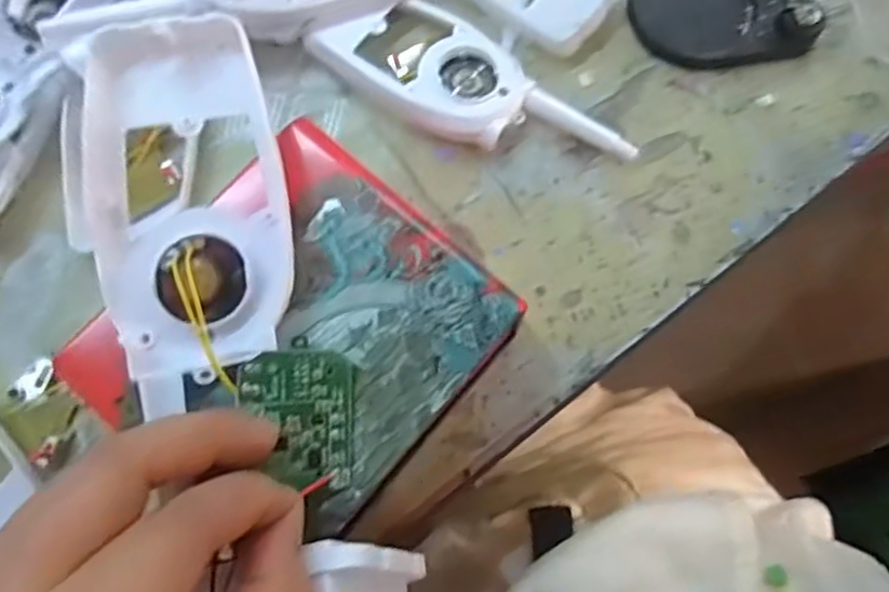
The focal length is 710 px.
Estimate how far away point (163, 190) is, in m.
0.211
